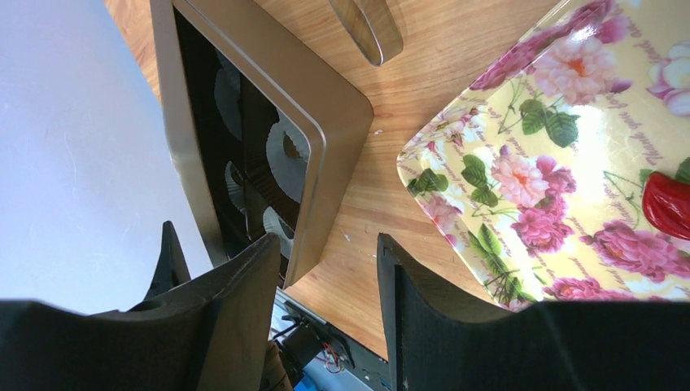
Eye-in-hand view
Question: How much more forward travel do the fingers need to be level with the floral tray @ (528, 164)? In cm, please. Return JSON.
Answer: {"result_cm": 5.4}

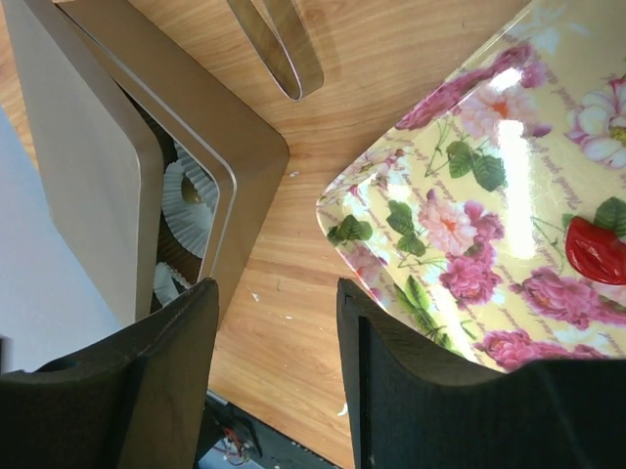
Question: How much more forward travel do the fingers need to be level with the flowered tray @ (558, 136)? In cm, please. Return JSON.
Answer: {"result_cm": 5.8}

